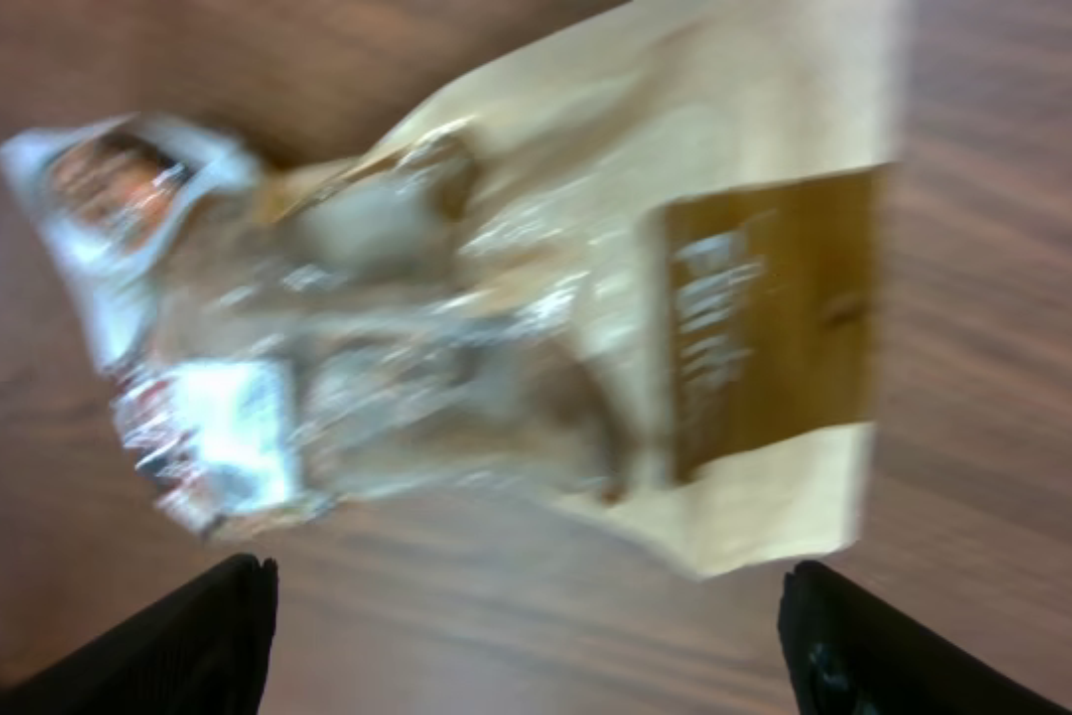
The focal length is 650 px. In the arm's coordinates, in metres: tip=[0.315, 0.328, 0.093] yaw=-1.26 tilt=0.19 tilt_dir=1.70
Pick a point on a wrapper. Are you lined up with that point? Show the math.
Wrapper: at (535, 304)
Where the gripper would land: (588, 379)
Offset right in the image ~ -0.014 m
Offset up in the image ~ 0.019 m
Image right, in the arm's axes = (cos(yaw), sin(yaw)) = (cos(-1.26), sin(-1.26)) = (0.306, -0.952)
Image up, in the arm's axes = (-sin(yaw), cos(yaw)) = (0.952, 0.306)
Move = offset right * image right + offset up * image up = -0.014 * (0.306, -0.952) + 0.019 * (0.952, 0.306) = (0.014, 0.019) m
Goal = tip + move = (0.315, 0.328) + (0.014, 0.019) = (0.329, 0.347) m
Length of the move = sqrt(0.014**2 + 0.019**2) = 0.024 m
Lined up (within 0.02 m)? 0.024 >= 0.02, so no
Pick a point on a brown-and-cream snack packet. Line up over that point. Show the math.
Brown-and-cream snack packet: at (681, 130)
Where the gripper would land: (588, 379)
Offset right in the image ~ 0.018 m
Offset up in the image ~ 0.059 m
Image right, in the arm's axes = (cos(yaw), sin(yaw)) = (cos(-1.26), sin(-1.26)) = (0.306, -0.952)
Image up, in the arm's axes = (-sin(yaw), cos(yaw)) = (0.952, 0.306)
Move = offset right * image right + offset up * image up = 0.018 * (0.306, -0.952) + 0.059 * (0.952, 0.306) = (0.062, 0.001) m
Goal = tip + move = (0.315, 0.328) + (0.062, 0.001) = (0.377, 0.329) m
Length of the move = sqrt(0.062**2 + 0.001**2) = 0.062 m
Lined up already (within 0.02 m)? 0.062 >= 0.02, so no
